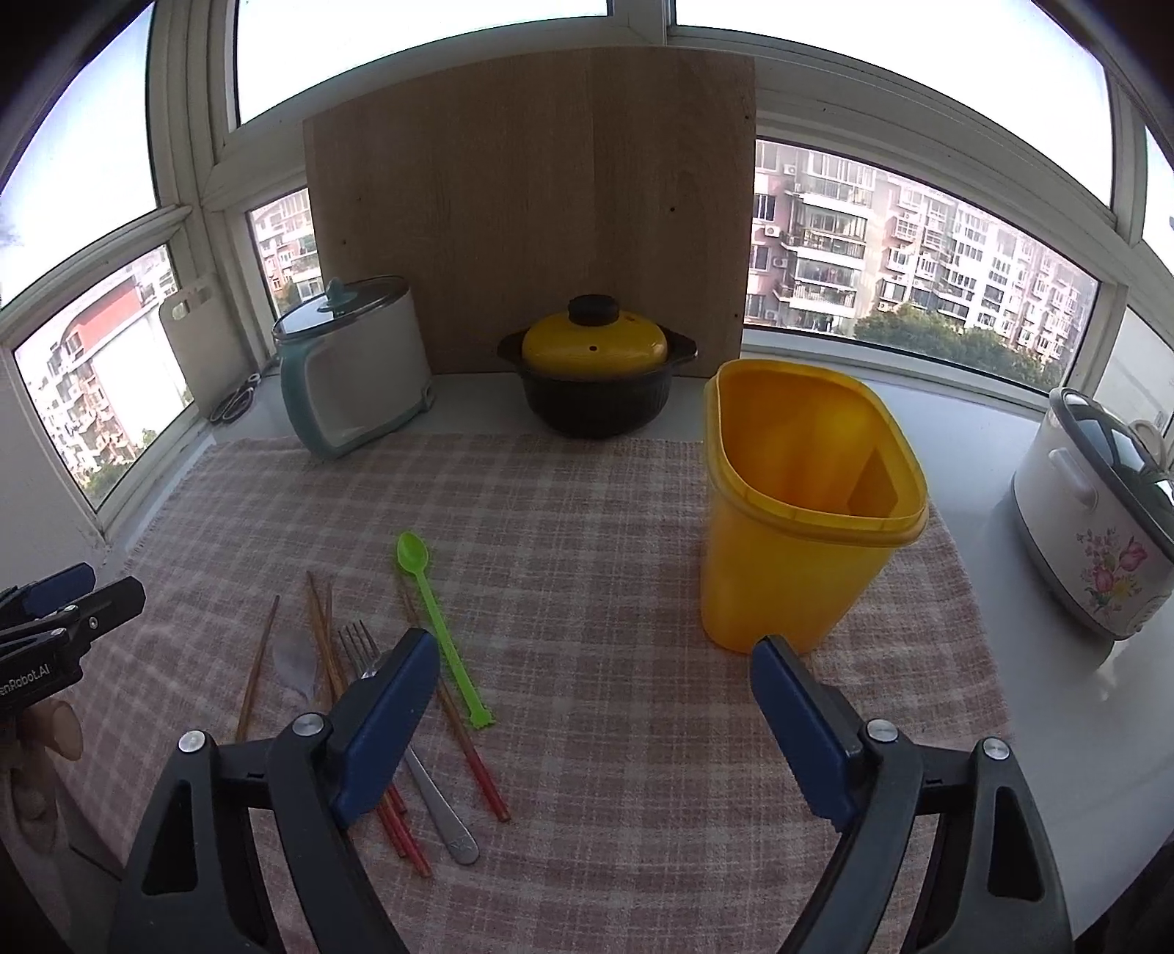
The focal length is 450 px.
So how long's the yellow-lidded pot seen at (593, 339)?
Looks like 13.8 cm.
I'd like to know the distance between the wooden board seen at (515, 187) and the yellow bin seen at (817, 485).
I'd say 43.4 cm.
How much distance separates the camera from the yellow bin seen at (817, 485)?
Maybe 30.5 cm.
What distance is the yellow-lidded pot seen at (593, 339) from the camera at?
It's roughly 39.3 cm from the lens.
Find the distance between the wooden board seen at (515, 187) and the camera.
Estimated at 40.3 cm.
